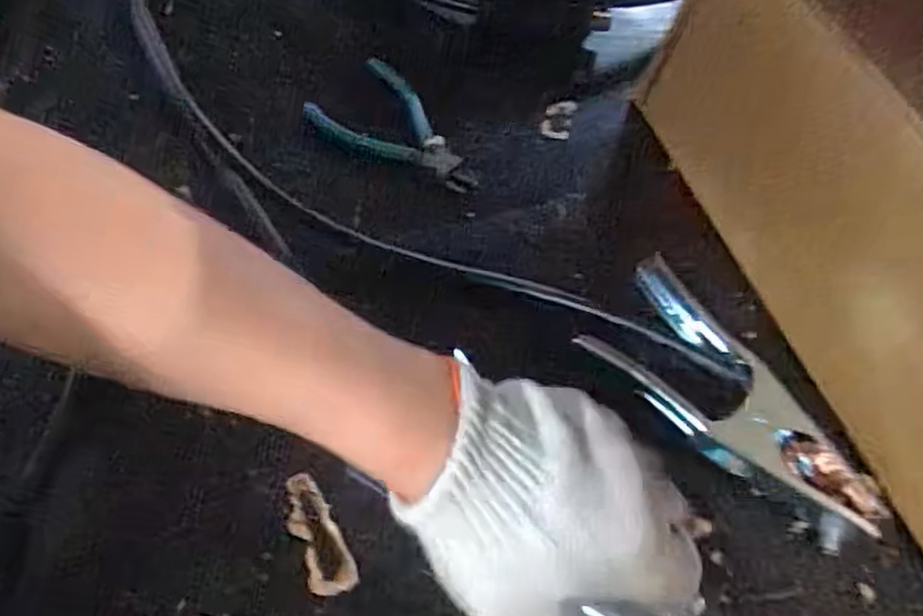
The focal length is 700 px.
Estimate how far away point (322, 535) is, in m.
0.342
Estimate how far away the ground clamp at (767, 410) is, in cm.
36.8
